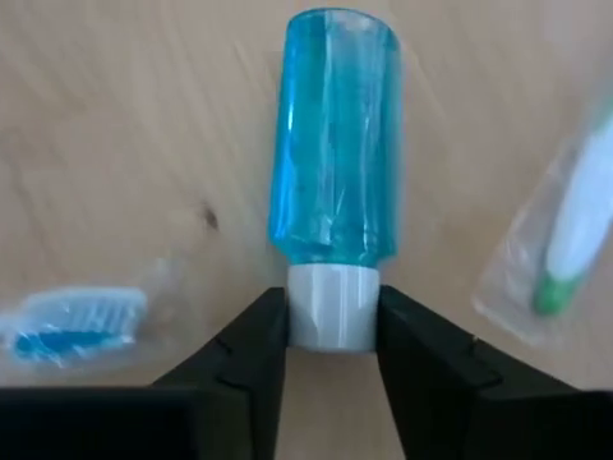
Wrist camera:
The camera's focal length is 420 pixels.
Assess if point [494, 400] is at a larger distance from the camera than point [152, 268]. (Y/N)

N

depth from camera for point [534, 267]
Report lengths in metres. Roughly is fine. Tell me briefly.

The picture puts point [534, 267] at a depth of 0.13 m.

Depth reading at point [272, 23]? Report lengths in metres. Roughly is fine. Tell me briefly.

The depth at point [272, 23] is 0.13 m.

